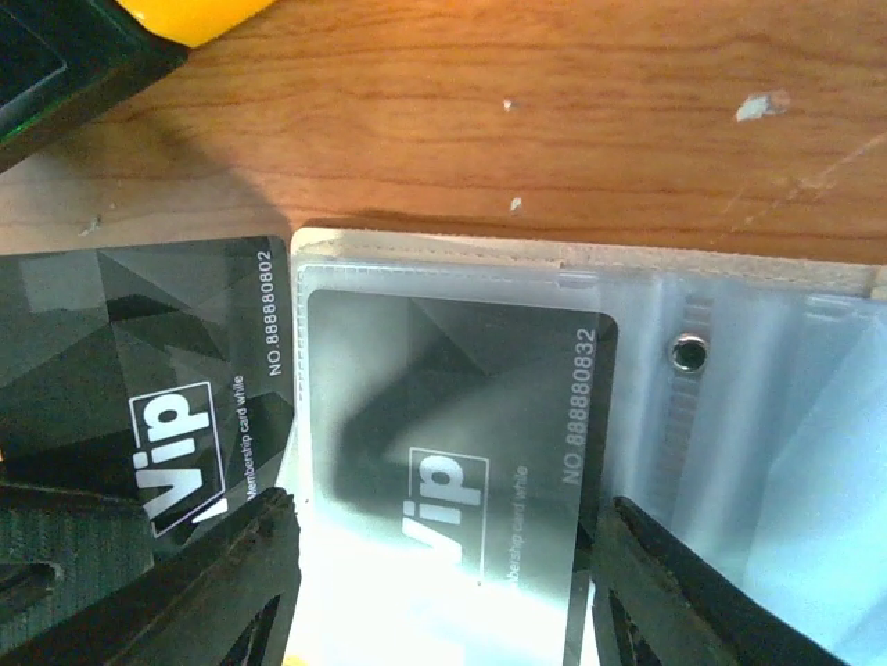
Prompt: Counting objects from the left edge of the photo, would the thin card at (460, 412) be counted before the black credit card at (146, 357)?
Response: No

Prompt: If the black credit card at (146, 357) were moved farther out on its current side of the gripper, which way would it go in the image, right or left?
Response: Left

